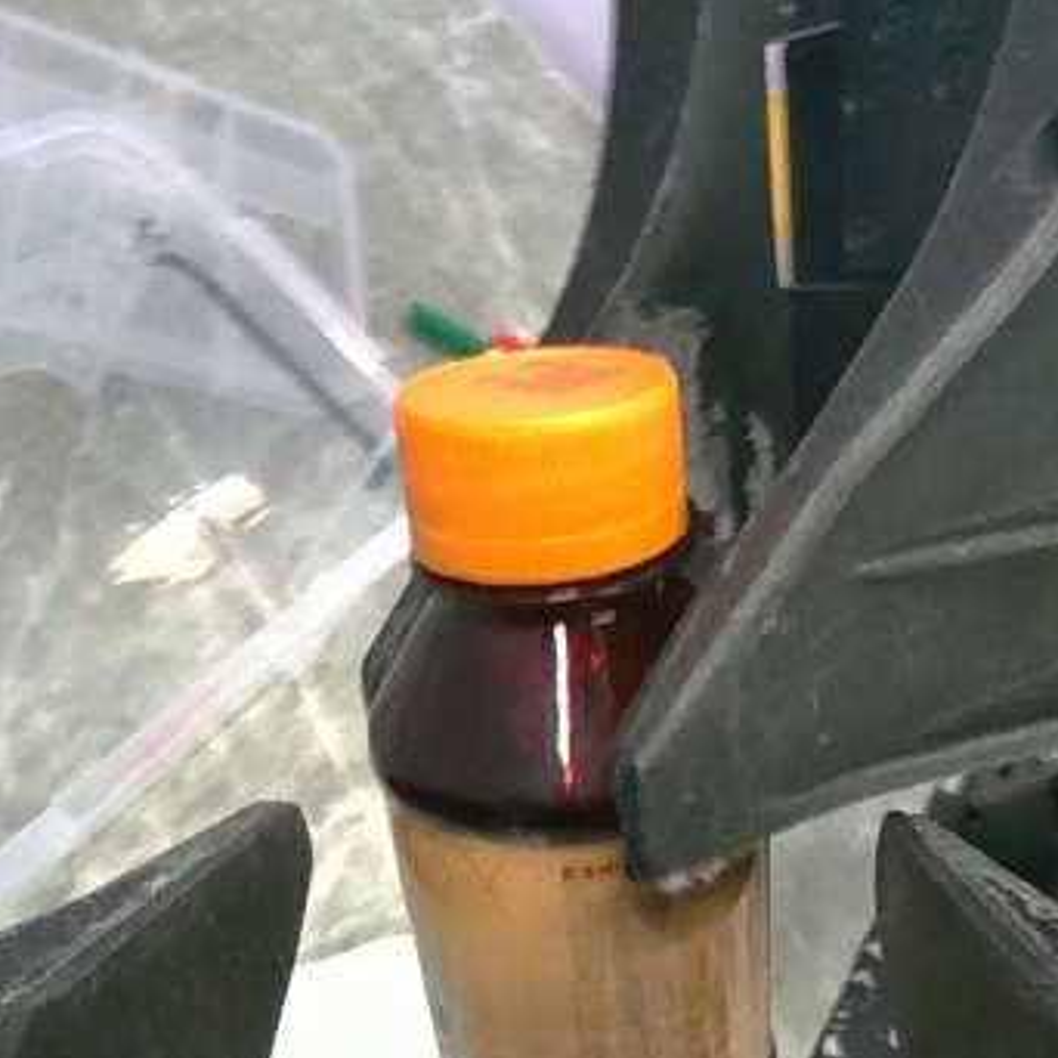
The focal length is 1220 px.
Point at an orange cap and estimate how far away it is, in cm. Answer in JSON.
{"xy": [539, 453], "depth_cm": 10.8}
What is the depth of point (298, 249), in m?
0.554
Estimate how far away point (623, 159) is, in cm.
16.5
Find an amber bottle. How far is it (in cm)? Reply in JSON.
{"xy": [601, 1000], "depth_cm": 12.8}
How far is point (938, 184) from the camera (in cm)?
15.6
